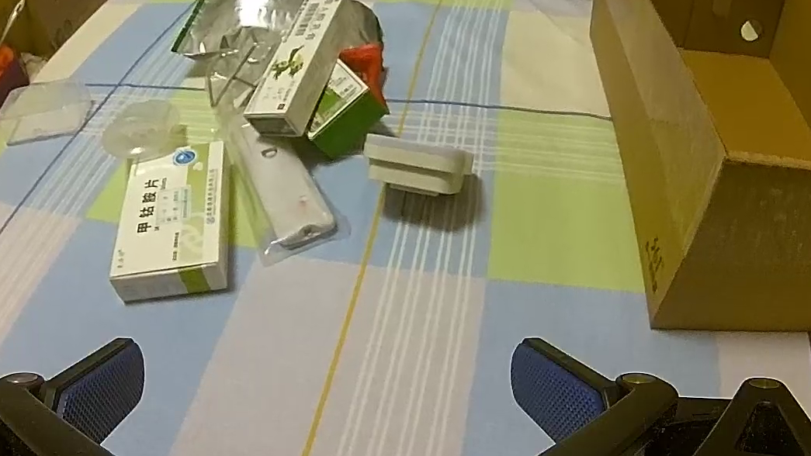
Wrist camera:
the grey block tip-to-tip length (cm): 6.4
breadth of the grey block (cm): 3.0
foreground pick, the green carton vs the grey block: grey block
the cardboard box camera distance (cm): 19.9
